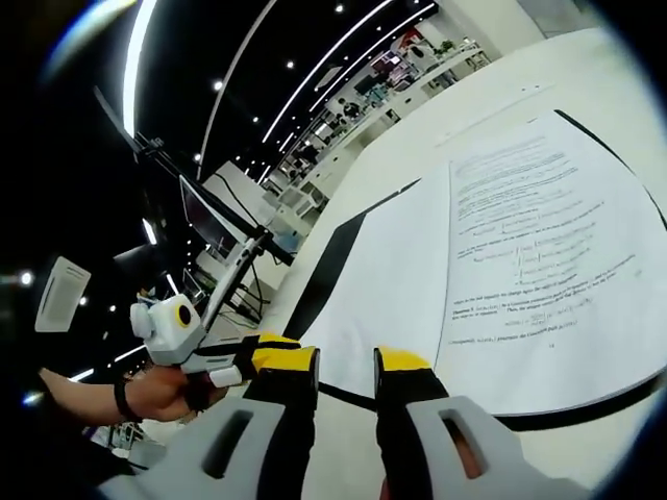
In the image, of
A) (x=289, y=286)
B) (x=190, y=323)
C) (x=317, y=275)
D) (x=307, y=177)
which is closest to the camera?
(x=190, y=323)

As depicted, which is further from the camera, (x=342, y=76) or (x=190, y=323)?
(x=342, y=76)

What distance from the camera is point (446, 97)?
21.94 inches

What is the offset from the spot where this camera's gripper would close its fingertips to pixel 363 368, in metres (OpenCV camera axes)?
(0.014, 0.033, 0.041)

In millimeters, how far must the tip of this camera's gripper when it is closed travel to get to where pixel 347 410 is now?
76

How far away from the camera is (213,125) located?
8.900 feet

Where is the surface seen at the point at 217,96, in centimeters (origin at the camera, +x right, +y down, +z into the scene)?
(-174.6, -223.0, 211.6)

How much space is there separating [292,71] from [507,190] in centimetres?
515.8

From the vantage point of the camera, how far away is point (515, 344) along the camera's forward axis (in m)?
0.084

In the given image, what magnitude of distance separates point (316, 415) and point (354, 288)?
0.510 ft

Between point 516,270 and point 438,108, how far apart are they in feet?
2.184

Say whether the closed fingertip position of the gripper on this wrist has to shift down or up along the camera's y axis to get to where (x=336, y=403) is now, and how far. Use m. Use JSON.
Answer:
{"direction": "down", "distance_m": 0.074}

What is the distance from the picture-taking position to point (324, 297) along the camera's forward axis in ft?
1.066

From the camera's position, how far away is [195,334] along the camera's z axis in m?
0.206

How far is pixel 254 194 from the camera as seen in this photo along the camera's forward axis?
4337 millimetres

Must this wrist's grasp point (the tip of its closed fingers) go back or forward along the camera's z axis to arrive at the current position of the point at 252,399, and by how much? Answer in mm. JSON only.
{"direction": "back", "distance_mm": 68}

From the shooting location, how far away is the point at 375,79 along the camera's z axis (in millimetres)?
3879

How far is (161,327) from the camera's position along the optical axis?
0.536 ft

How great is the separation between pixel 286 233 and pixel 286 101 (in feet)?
10.734

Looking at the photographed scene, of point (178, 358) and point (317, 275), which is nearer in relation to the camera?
point (178, 358)

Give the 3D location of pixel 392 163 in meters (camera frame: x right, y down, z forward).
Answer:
(0.125, -0.228, 0.502)

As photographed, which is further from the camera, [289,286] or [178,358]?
[289,286]

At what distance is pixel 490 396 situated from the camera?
0.076 m

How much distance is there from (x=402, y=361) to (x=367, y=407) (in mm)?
88

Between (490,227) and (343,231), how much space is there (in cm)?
32.3

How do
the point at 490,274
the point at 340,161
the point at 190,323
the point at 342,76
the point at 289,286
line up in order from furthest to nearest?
the point at 342,76 → the point at 340,161 → the point at 289,286 → the point at 190,323 → the point at 490,274

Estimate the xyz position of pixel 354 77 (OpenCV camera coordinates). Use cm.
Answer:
(34.0, -463.2, 436.5)
